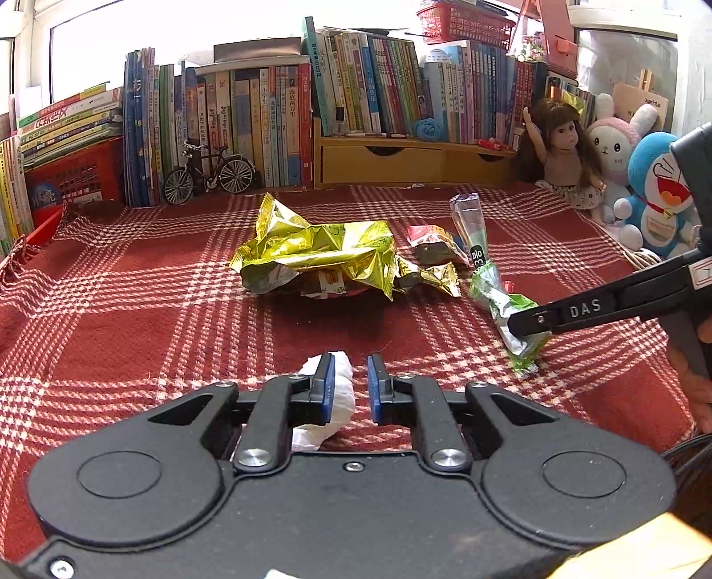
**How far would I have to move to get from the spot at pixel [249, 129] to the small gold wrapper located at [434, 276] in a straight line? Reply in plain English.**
The distance is about 0.447 meters.

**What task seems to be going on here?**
Probably picking up crumpled wrappers

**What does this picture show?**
It shows a dark two-jawed gripper facing crumpled wrappers on a red and white checked cloth, with books and toys behind.

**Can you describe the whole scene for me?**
A dark gripper is in front of a surface covered with a red and white checked cloth, where crumpled shiny wrappers and a white crumpled item lie. Behind them are rows of books, a small model bicycle, a doll and plush toys in front of bright windows. A hand and another dark device marked DAS show at the right edge.

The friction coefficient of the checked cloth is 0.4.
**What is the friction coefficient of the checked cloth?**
0.4

